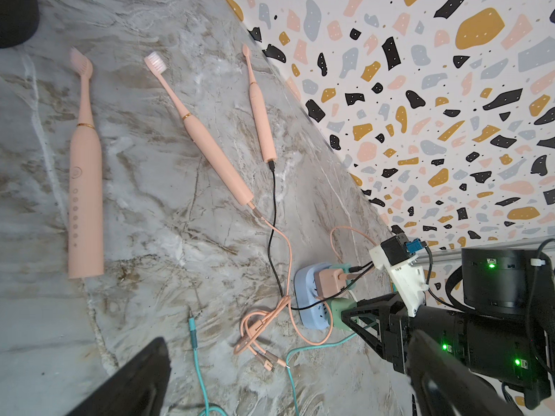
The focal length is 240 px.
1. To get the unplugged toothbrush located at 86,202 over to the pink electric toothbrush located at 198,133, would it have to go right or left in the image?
Right.
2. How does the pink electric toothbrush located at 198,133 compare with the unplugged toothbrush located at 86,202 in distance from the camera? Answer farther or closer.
Farther.
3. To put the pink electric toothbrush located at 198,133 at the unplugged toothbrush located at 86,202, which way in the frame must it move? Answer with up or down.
Down.
